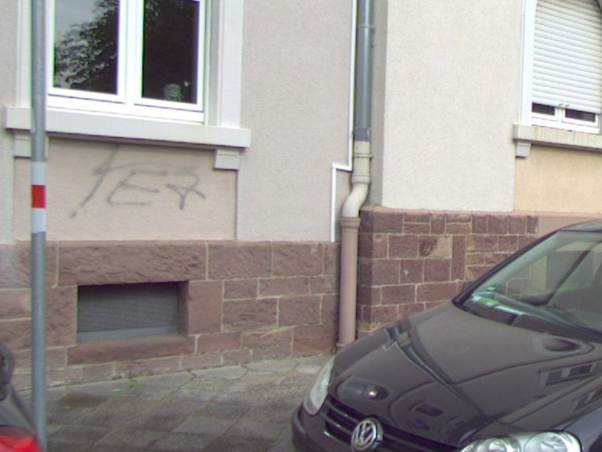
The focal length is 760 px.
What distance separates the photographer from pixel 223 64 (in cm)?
595

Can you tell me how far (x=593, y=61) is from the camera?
8156 mm

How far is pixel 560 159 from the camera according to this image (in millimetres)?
7794

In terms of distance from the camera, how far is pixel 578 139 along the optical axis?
7.74m

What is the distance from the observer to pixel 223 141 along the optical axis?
591 centimetres

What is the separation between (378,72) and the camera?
6.58 meters

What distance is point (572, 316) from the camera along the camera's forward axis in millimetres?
4575

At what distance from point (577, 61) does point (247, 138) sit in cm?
406

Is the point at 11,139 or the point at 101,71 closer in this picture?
the point at 11,139

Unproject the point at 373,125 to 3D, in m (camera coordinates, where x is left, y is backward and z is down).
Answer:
(-0.63, -6.60, -0.84)

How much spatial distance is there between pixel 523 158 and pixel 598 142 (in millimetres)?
1081

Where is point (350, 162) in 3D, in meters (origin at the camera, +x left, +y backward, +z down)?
(-0.44, -6.64, -0.52)

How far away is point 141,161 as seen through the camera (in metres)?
5.73

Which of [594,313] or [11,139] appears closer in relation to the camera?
[594,313]

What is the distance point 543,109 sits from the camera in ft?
25.8

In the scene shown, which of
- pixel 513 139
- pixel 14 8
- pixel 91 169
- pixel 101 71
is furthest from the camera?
pixel 101 71

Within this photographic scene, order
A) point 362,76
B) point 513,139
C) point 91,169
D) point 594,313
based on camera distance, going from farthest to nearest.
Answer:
point 513,139, point 362,76, point 91,169, point 594,313

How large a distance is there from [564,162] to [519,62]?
4.06ft

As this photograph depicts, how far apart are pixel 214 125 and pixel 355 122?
137 centimetres

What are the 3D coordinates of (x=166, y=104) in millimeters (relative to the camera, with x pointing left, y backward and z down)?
(995, -5970, -886)

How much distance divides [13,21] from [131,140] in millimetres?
1036

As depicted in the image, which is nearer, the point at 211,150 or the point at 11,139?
the point at 11,139

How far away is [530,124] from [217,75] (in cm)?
322
